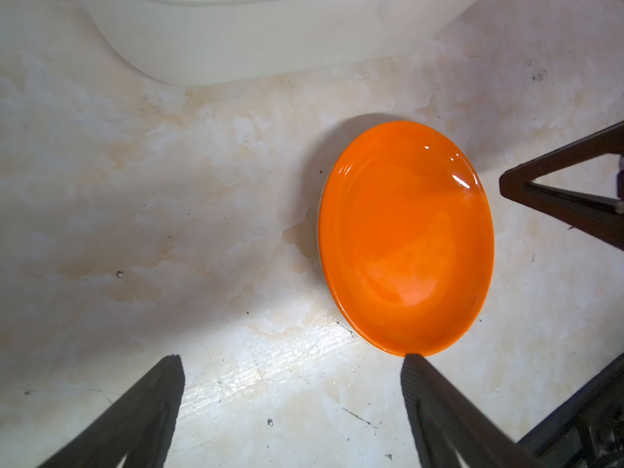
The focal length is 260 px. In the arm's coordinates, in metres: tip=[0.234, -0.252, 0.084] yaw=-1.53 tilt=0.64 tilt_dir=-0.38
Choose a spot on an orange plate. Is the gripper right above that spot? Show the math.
Orange plate: at (404, 226)
Going straight down, the gripper lands at: (251, 323)
Offset right in the image ≈ 0.117 m
Offset up in the image ≈ 0.060 m
Image right, in the arm's axes = (cos(yaw), sin(yaw)) = (cos(-1.53), sin(-1.53)) = (0.041, -0.999)
Image up, in the arm's axes = (-sin(yaw), cos(yaw)) = (0.999, 0.041)
Move = offset right × image right + offset up × image up = 0.117 × (0.041, -0.999) + 0.060 × (0.999, 0.041) = (0.065, -0.114) m
New position = tip + move = (0.234, -0.252) + (0.065, -0.114) = (0.299, -0.366) m
Length of the move = √(0.065² + (-0.114)²) = 0.131 m
Lined up (within 0.02 m)? 0.131 ≥ 0.02, so no
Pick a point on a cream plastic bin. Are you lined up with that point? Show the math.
Cream plastic bin: at (193, 43)
Going straight down, the gripper lands at: (251, 323)
Offset right in the image ≈ -0.037 m
Offset up in the image ≈ 0.129 m
Image right, in the arm's axes = (cos(yaw), sin(yaw)) = (cos(-1.53), sin(-1.53)) = (0.041, -0.999)
Image up, in the arm's axes = (-sin(yaw), cos(yaw)) = (0.999, 0.041)
Move = offset right × image right + offset up × image up = -0.037 × (0.041, -0.999) + 0.129 × (0.999, 0.041) = (0.127, 0.042) m
New position = tip + move = (0.234, -0.252) + (0.127, 0.042) = (0.361, -0.210) m
Length of the move = √(0.127² + 0.042²) = 0.134 m
Lined up (within 0.02 m)? 0.134 ≥ 0.02, so no
